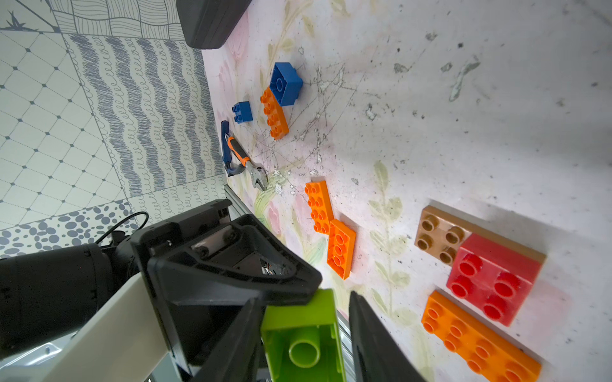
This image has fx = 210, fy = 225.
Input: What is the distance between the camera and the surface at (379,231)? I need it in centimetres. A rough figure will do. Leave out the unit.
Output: 21
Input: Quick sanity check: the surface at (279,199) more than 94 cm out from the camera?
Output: Nope.
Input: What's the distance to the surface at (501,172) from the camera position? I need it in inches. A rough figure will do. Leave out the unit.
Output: 5
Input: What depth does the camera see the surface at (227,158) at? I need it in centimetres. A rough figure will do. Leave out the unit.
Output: 55
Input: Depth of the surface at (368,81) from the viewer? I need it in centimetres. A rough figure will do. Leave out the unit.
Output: 18
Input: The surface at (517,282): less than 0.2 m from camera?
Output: Yep.
